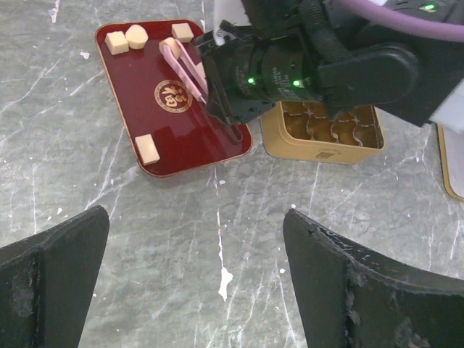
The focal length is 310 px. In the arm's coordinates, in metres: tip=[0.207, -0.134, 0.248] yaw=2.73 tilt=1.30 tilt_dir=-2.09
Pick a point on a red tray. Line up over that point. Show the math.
Red tray: pixel (196, 141)
Where the gripper would land: (125, 265)
Gap right in the image ≈ 0.077 m
Gap up in the image ≈ 0.171 m
Image right, in the arm's axes = (cos(yaw), sin(yaw)) = (cos(2.73), sin(2.73)) = (-0.916, 0.400)
Image up, in the arm's axes = (-sin(yaw), cos(yaw)) = (-0.400, -0.916)
Move = gap right × image right + gap up × image up = 0.077 × (-0.916, 0.400) + 0.171 × (-0.400, -0.916) = (-0.139, -0.126) m
New position = tip + move = (0.207, -0.134) + (-0.139, -0.126) = (0.068, -0.260) m
Distance to move = √((-0.139)² + (-0.126)²) = 0.188 m
Lined up before moving (within 0.02 m)? 0.188 ≥ 0.02, so no
